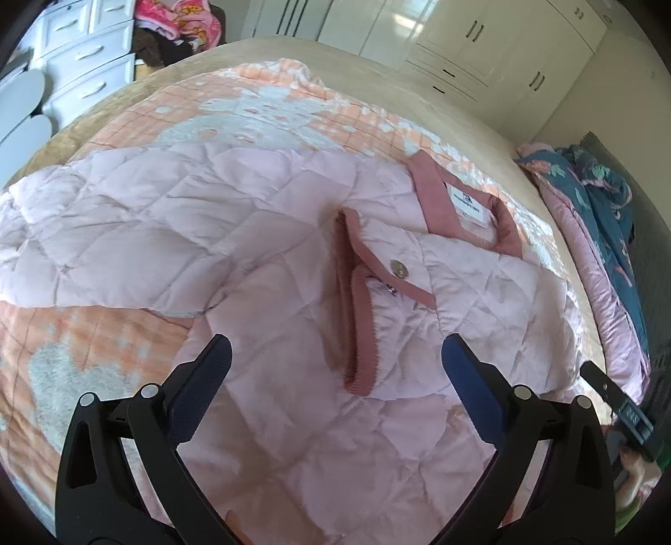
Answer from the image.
the round metal snap button located at (399, 268) observed depth: 19 cm
the bed located at (349, 75) vs the dusty-pink collar located at (436, 196) nearer: The dusty-pink collar
the white label located at (469, 206) behind the spot at (151, 339) (depth): 22 cm
estimated depth of the pale pink quilted jacket located at (260, 234): 19 cm
the white label located at (469, 206) to the round metal snap button located at (399, 268) dist: 26 cm
Euclidean distance the pale pink quilted jacket located at (260, 234) to the spot at (217, 259): 4 cm
the spot at (162, 192) camera depth: 17 cm
